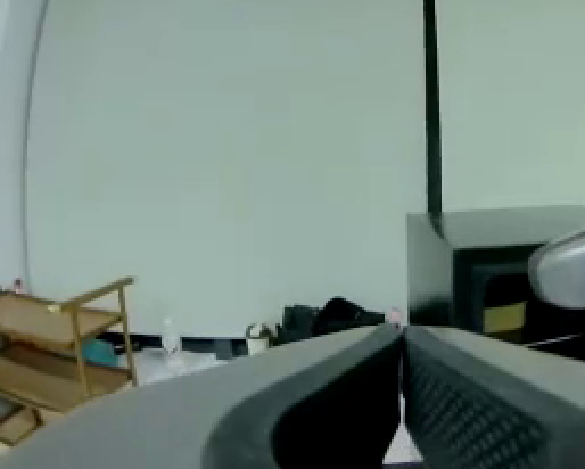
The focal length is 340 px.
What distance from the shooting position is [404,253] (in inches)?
49.65

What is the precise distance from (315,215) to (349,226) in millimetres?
134

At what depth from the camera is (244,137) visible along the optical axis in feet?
4.300

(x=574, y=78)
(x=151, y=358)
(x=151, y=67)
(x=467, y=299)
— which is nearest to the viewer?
(x=467, y=299)

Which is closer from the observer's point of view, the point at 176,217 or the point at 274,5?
the point at 274,5

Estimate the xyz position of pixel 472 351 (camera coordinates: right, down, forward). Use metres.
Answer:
(0.046, 0.034, 0.084)

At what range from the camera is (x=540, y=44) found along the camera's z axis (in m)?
0.967

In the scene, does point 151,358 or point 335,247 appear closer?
point 335,247

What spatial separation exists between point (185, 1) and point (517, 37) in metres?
1.394

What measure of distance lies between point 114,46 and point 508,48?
167.2 centimetres

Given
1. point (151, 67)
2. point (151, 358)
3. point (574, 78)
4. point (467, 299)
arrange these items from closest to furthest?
point (467, 299) → point (574, 78) → point (151, 67) → point (151, 358)

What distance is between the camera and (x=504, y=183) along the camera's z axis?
1.114 meters

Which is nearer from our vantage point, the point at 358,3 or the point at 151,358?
the point at 358,3

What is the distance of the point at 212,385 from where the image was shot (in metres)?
0.082

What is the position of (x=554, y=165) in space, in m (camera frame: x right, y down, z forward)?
(0.998, -0.237, 1.051)

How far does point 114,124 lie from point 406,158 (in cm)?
121.5

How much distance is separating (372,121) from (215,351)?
1162 millimetres

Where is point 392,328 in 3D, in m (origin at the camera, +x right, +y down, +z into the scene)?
(0.031, 0.031, 0.108)

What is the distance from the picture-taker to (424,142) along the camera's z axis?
1172 mm

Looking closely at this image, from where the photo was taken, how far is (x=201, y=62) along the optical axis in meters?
1.299

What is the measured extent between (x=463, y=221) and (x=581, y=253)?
0.459m

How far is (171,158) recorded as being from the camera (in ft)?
4.551

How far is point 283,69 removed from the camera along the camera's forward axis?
4.048ft
